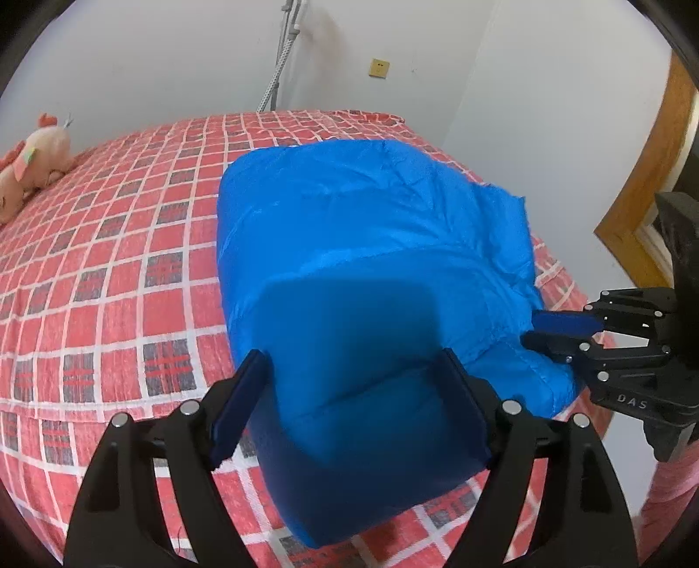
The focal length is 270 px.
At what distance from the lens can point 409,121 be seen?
1179mm

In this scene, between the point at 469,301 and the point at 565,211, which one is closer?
the point at 469,301

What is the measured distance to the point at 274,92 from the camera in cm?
74.2

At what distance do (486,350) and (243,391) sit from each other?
0.385 ft

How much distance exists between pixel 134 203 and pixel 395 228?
1.162ft

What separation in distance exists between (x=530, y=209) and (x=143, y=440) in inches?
53.42

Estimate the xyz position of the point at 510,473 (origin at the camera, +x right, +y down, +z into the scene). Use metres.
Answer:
(0.037, 0.043, 0.042)

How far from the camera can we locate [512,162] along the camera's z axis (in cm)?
100.5

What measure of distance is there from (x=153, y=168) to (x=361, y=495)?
511 mm

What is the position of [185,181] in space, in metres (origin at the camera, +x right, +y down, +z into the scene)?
(-0.242, -0.155, 0.316)

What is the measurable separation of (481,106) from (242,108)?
1.153 m

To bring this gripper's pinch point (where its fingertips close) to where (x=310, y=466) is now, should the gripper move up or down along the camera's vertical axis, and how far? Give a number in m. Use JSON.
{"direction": "down", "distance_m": 0.032}

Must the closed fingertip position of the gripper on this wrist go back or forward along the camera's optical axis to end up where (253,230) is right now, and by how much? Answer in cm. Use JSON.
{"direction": "forward", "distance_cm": 2.6}

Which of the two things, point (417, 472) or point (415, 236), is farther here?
point (415, 236)

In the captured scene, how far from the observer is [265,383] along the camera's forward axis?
0.100 m

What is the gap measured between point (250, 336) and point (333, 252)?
59mm

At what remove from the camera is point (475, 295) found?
13.6 cm

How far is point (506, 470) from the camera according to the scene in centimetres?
4.3

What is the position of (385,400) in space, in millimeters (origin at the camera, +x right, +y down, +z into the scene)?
(14, 44, 97)

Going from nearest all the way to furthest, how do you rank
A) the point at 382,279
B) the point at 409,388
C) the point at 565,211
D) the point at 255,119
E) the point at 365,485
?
the point at 365,485
the point at 409,388
the point at 382,279
the point at 255,119
the point at 565,211

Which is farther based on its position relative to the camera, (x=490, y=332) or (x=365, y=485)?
(x=490, y=332)

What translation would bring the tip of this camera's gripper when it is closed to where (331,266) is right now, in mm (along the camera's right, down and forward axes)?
(-9, -45, 0)

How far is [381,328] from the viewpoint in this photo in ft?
0.370

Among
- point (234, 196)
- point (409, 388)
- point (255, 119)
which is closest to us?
point (409, 388)

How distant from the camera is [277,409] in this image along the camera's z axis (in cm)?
9.4

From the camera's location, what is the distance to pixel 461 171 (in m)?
0.542

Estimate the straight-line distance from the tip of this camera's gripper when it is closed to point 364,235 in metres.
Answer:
0.065
